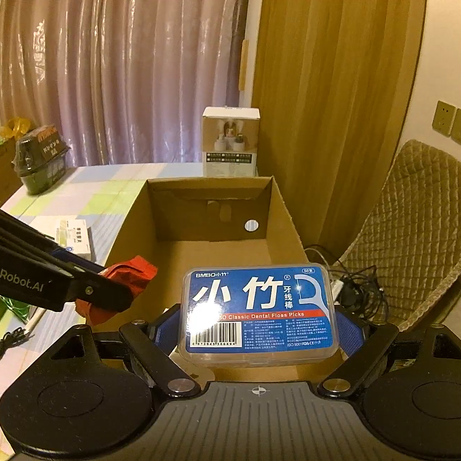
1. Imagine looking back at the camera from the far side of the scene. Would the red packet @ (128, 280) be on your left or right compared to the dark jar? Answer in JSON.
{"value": "left"}
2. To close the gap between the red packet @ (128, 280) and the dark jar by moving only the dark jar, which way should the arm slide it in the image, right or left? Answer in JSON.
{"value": "right"}
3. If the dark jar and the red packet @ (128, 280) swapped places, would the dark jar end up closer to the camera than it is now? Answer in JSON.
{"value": "yes"}
